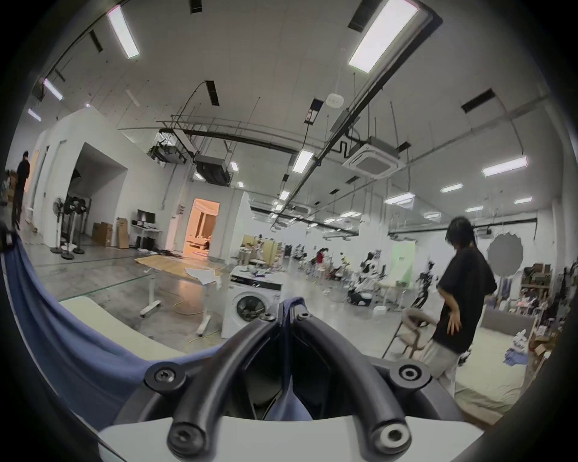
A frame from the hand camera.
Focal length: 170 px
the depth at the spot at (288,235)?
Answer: 28.5 ft
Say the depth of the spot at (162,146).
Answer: 14.2 ft
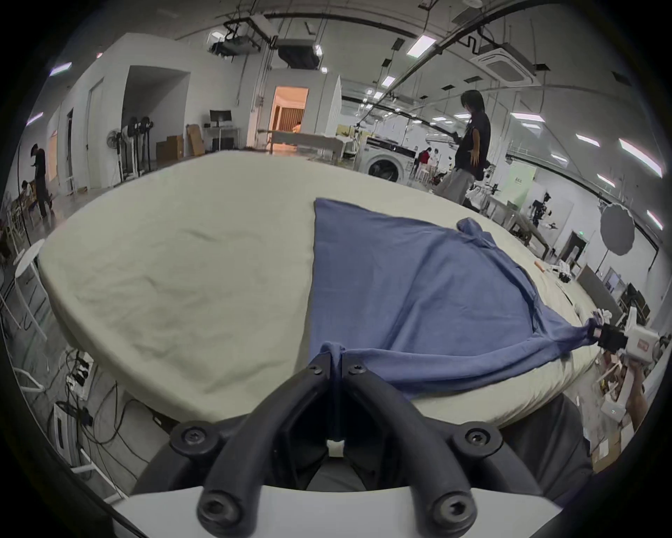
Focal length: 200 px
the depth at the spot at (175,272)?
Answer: 0.6 ft
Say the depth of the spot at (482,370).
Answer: 0.4 ft
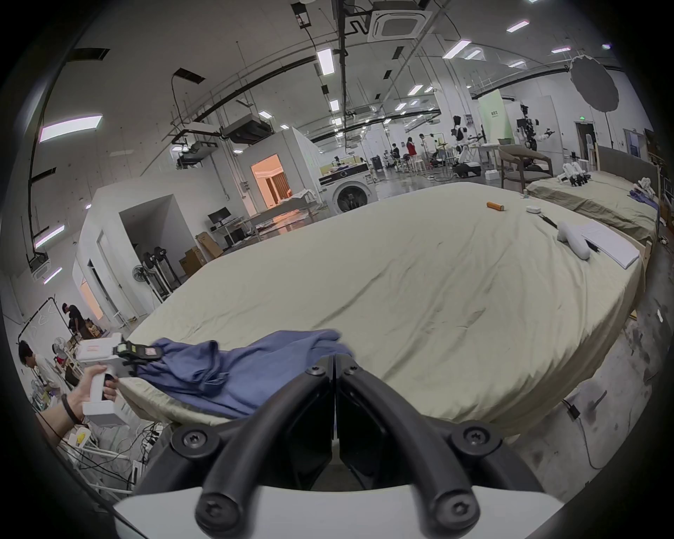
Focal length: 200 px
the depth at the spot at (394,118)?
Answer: 21.5 ft
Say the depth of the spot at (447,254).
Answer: 1.4 ft
